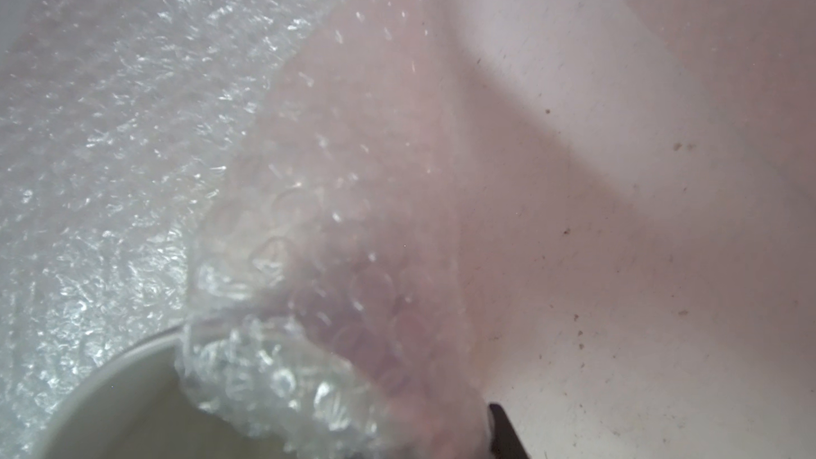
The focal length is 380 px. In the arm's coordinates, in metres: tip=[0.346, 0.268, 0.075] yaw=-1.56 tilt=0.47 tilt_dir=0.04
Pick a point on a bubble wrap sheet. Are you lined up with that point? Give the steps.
Bubble wrap sheet: pixel (77, 182)
Going straight down, the gripper lands at: (446, 345)
Gap right in the image: about -0.153 m
Gap up in the image: about 0.062 m
Image right, in the arm's axes = (cos(yaw), sin(yaw)) = (cos(-1.56), sin(-1.56)) = (0.011, -1.000)
Image up, in the arm's axes = (-sin(yaw), cos(yaw)) = (1.000, 0.011)
Move = gap right * image right + gap up * image up = -0.153 * (0.011, -1.000) + 0.062 * (1.000, 0.011) = (0.060, 0.154) m
Goal = tip + move = (0.346, 0.268) + (0.060, 0.154) = (0.406, 0.422) m
Distance to move = sqrt(0.060^2 + 0.154^2) = 0.165 m
Lined up (within 0.02 m)? 0.165 >= 0.02, so no
